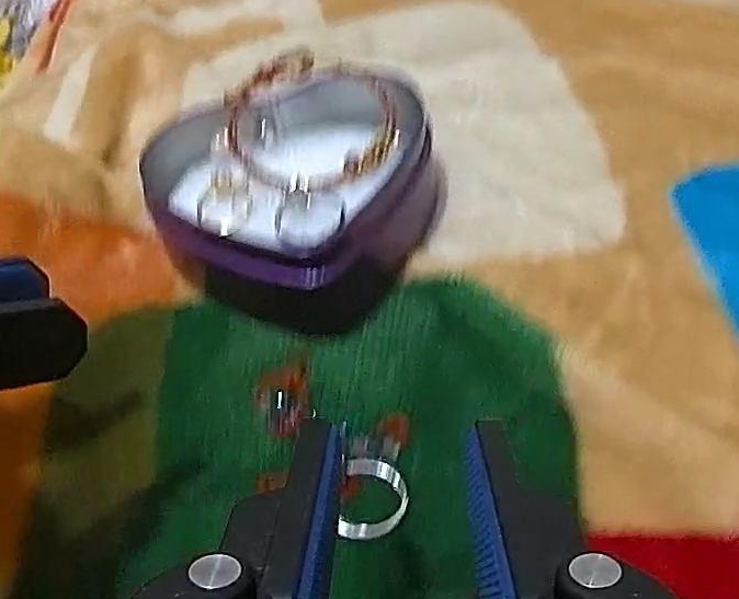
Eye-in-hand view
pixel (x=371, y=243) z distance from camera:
19.1 centimeters
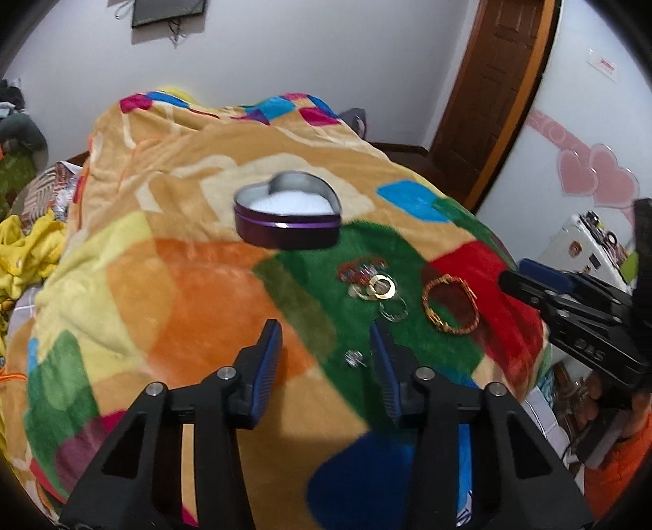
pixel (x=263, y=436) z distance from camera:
9.9 centimeters
